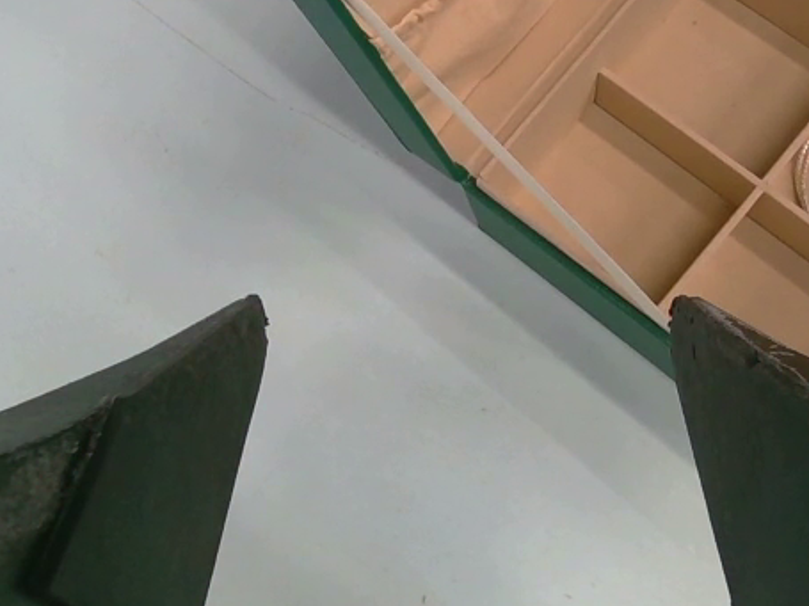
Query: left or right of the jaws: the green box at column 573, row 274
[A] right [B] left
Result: [A]
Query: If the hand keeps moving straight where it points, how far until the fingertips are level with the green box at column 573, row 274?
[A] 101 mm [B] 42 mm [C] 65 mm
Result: [C]
